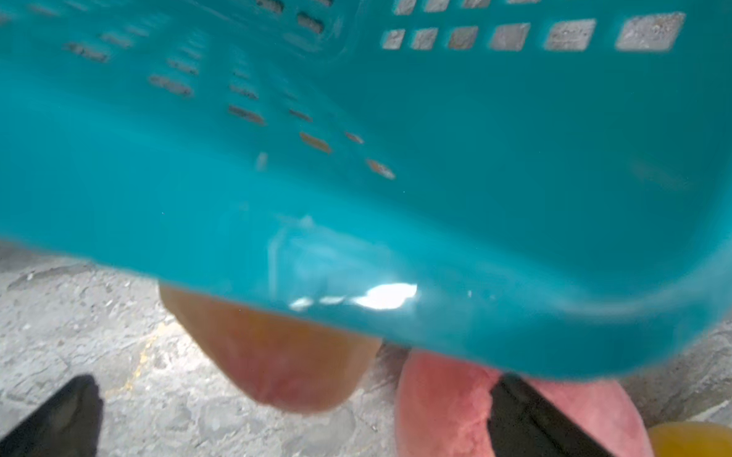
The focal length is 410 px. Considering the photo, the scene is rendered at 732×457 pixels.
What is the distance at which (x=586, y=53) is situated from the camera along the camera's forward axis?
8.3 cm

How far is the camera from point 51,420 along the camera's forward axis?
0.076m

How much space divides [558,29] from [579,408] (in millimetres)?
94

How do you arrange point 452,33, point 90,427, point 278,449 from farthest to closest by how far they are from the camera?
point 278,449
point 452,33
point 90,427

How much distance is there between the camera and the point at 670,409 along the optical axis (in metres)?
0.261

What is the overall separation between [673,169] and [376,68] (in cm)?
8.3

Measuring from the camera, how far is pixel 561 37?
0.087 meters

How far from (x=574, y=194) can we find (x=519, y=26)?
0.134 feet

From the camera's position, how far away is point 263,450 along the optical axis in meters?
0.172

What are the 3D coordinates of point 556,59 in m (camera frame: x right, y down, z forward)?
(0.038, -0.032, 0.087)

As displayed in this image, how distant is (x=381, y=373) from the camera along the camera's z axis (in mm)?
184

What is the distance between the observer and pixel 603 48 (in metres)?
0.081

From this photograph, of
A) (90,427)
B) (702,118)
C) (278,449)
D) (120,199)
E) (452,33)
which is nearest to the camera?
(120,199)

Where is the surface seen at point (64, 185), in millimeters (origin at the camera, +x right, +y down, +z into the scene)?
(-26, -3, 32)

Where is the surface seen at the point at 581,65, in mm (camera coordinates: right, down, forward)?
(40, -30, 83)

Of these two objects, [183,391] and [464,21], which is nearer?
[464,21]

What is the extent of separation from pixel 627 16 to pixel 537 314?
5.7 cm

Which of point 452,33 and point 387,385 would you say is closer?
point 452,33

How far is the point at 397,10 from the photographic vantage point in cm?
12.8

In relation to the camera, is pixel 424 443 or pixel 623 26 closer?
pixel 623 26

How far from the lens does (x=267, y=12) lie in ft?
0.407

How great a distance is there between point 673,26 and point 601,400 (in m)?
0.096

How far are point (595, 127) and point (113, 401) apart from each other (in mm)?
163
